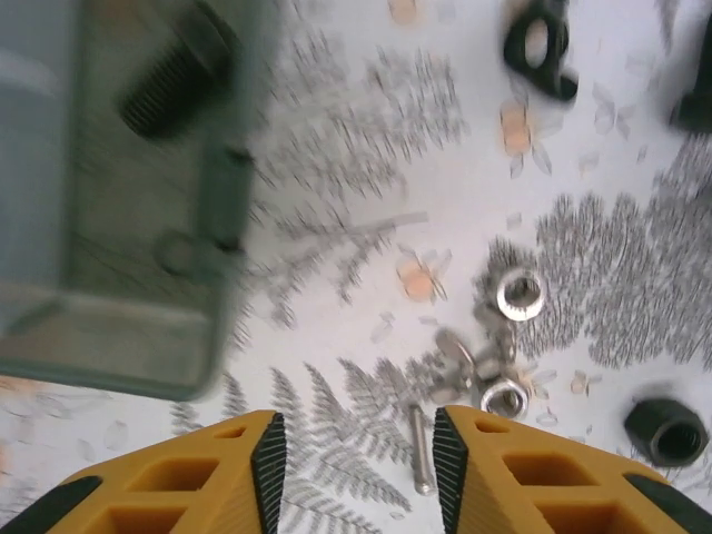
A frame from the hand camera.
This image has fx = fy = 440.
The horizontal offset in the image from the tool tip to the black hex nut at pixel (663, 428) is 0.11m right.
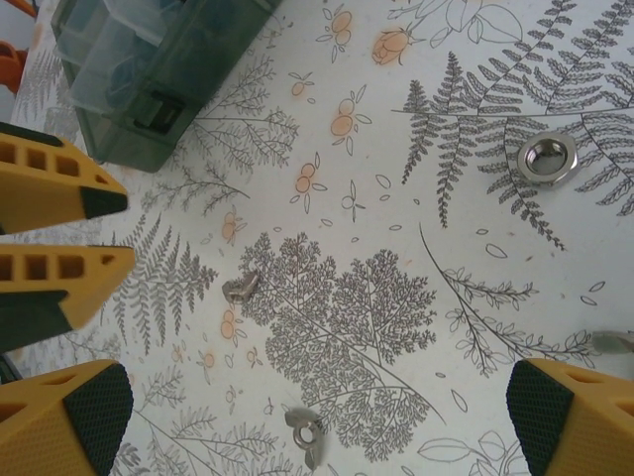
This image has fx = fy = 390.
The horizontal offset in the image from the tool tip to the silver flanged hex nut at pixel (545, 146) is 0.08m right.
